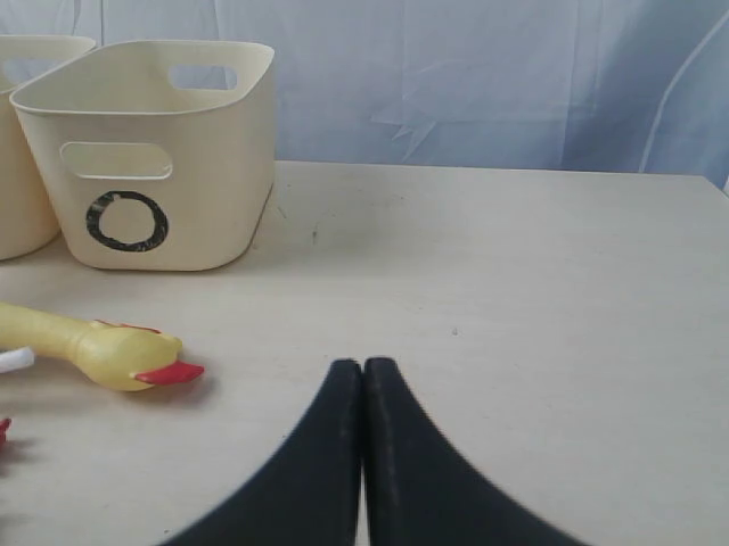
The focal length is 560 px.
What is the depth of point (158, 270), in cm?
48.9
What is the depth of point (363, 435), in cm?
9.4
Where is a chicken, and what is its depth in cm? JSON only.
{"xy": [125, 357], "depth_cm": 34.8}
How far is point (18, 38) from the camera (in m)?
0.622
